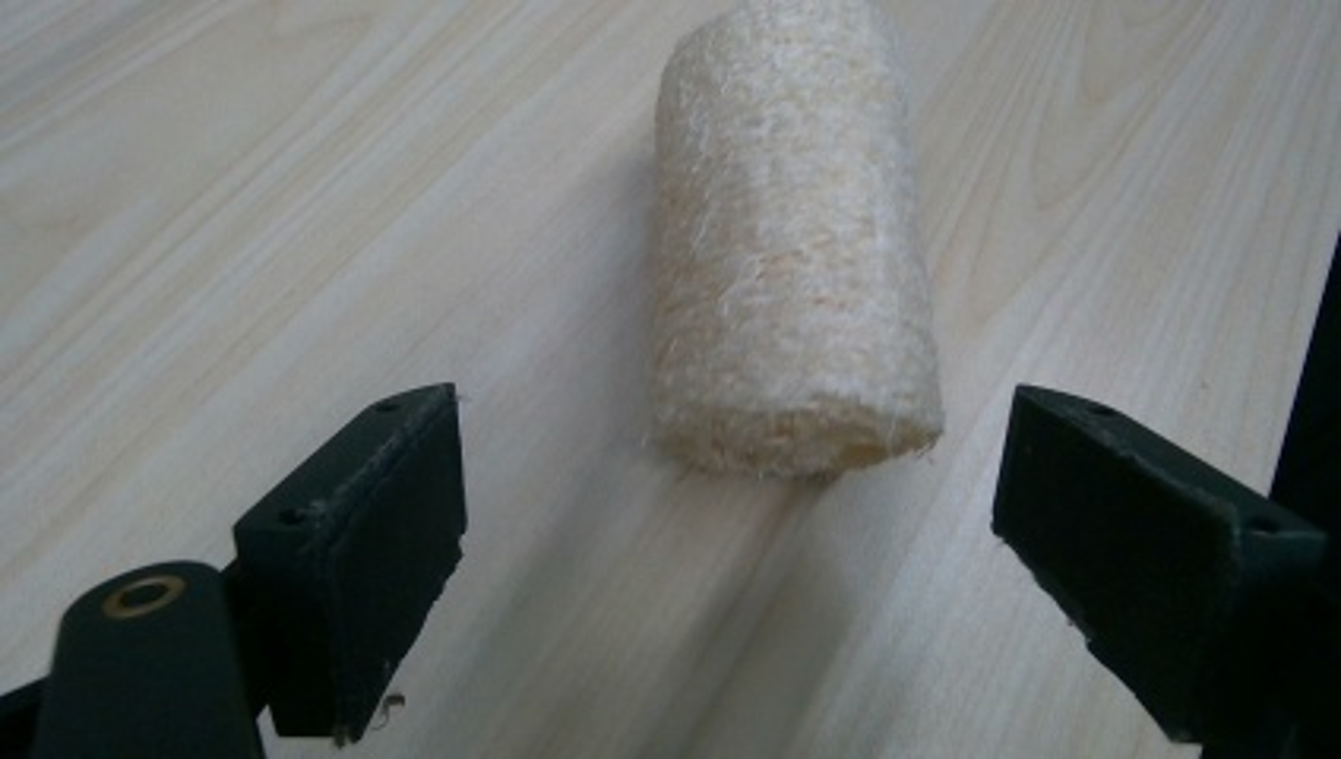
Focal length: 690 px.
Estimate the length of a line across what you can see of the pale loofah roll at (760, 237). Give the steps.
True span ≈ 4.2 cm
Edge pixels: (659, 237), (915, 237)
Apparent span = 915 - 659 = 256 px
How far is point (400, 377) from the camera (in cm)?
13.8
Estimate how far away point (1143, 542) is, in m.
0.071
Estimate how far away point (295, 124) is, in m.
0.159
